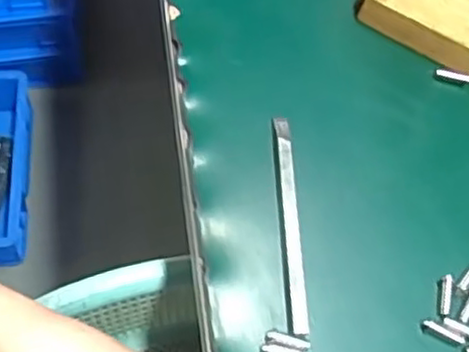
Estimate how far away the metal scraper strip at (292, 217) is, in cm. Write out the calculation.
Endpoints: (280, 118), (299, 339)
True span: about 11.7 cm
Apparent span = sqrt((299 - 280)^2 + (339 - 118)^2) = 222 px
Focal length: about 700 px
Depth = focal length * true span / apparent span = 700 * 11.7 / 222 = 36.9 cm
